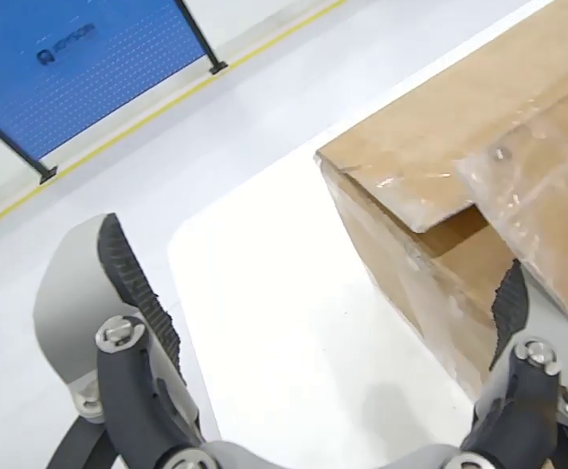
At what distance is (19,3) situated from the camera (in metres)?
2.161

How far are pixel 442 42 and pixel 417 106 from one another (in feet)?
6.383

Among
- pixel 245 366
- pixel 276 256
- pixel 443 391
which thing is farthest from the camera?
pixel 276 256

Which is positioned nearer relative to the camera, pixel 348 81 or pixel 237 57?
pixel 348 81

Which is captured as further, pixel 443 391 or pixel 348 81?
pixel 348 81

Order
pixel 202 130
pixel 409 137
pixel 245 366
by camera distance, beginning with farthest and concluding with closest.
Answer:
pixel 202 130 → pixel 245 366 → pixel 409 137

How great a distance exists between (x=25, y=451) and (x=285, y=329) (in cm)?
142.5

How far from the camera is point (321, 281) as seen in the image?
1.247ft

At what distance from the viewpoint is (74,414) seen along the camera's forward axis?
4.338ft

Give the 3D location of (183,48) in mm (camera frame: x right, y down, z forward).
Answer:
(-667, -1236, 2568)

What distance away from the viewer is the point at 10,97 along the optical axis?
7.867ft

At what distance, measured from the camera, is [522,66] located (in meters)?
0.203

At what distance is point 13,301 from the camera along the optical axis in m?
1.891

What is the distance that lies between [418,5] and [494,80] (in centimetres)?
241.4

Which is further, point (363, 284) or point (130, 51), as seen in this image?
point (130, 51)

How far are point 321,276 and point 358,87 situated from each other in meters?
1.686

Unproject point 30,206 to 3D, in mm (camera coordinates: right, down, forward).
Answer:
(-1566, -171, 2477)

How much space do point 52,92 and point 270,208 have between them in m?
2.584

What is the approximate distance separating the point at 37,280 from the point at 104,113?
1.247 meters

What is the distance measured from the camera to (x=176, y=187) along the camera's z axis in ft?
6.356

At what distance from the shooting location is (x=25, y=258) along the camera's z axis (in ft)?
6.850

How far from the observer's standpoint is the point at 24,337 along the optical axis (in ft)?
5.524

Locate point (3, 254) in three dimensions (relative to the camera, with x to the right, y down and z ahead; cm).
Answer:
(-155.8, 10.8, 222.9)
